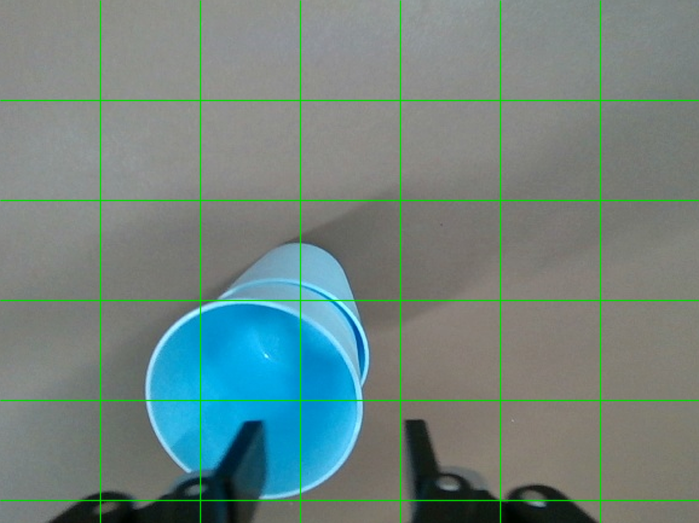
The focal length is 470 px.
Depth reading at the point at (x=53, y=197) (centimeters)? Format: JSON {"value_cm": 26.3}
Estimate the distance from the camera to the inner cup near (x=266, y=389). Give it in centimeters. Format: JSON {"value_cm": 23.7}
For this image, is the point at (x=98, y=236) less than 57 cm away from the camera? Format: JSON {"value": true}
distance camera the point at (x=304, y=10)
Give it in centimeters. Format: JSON {"value_cm": 23.2}
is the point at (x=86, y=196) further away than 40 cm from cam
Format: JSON {"value": false}
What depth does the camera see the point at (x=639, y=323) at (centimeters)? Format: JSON {"value_cm": 28.6}
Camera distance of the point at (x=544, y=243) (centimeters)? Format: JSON {"value_cm": 27.0}
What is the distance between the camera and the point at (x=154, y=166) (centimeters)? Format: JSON {"value_cm": 25.7}
